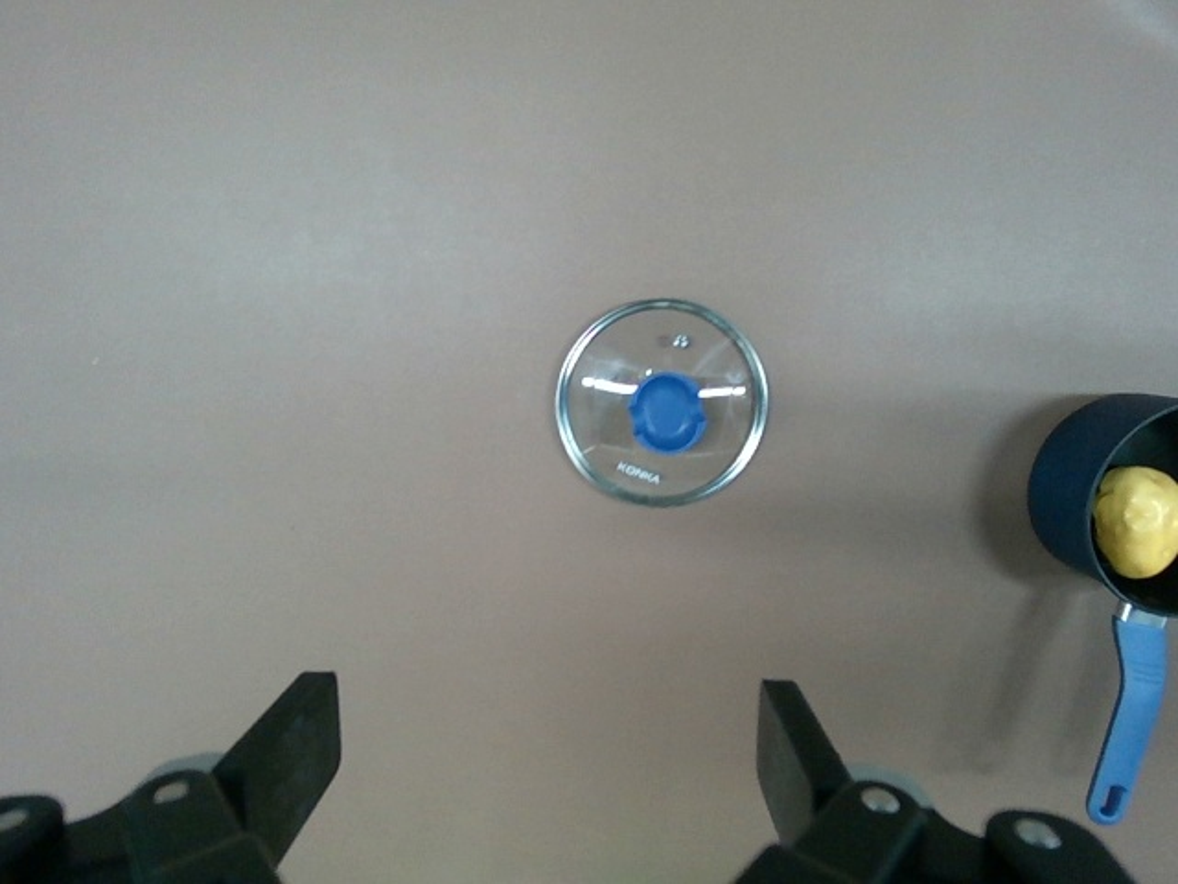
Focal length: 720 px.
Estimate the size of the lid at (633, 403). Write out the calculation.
True size ≈ 17.3 cm
Opposite edges: (556, 403), (766, 403)
Apparent size = 766 - 556 = 210 px
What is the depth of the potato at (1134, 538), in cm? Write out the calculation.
True size ≈ 8.9 cm
Opposite edges: (1134, 466), (1134, 579)
Apparent size = 579 - 466 = 113 px
Distance from the camera = focal length × true size / apparent size = 720 × 8.9 / 113 = 56.7 cm
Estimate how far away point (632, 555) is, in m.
0.617
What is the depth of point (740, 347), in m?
0.583
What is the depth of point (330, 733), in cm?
14.7
